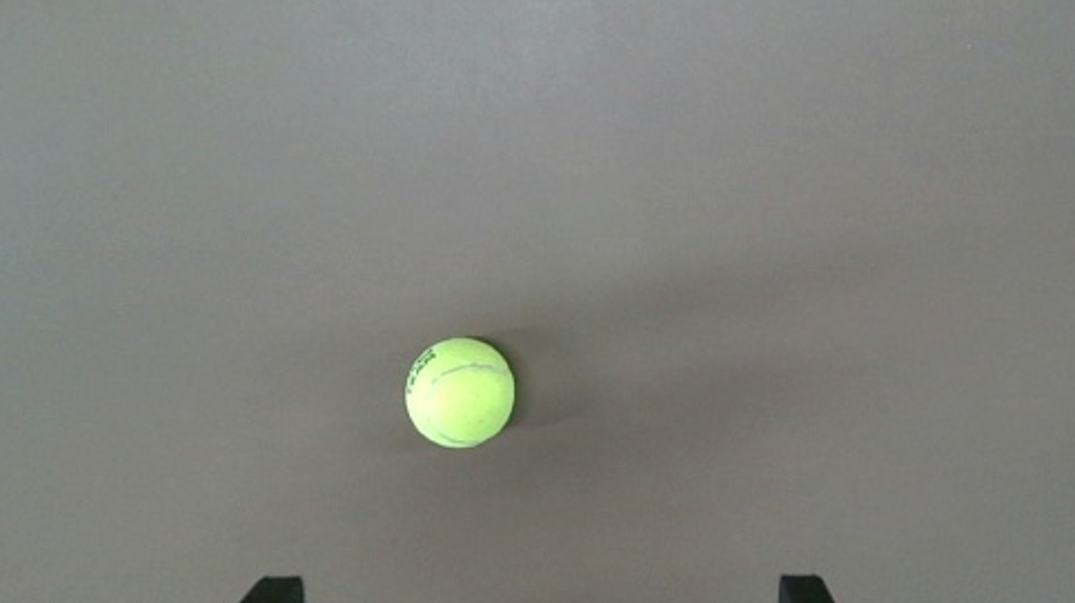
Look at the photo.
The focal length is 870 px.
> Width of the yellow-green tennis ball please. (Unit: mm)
Maybe 63mm.
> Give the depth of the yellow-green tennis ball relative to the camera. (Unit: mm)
Somewhere near 501mm.
